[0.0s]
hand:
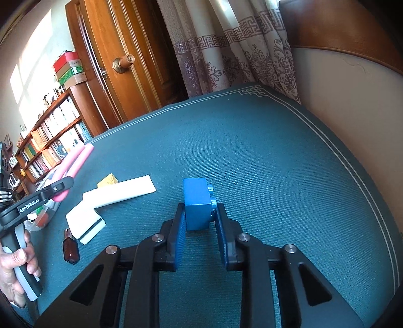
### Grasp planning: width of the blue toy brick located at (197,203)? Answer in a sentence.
The breadth of the blue toy brick located at (197,203) is about 1.9 cm.

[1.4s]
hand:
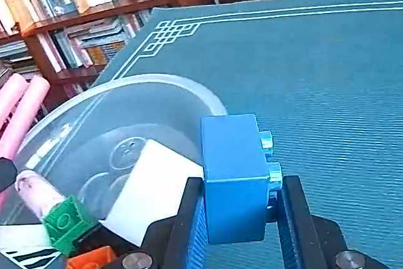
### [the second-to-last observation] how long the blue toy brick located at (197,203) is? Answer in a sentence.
The maximum extent of the blue toy brick located at (197,203) is roughly 4.4 cm.

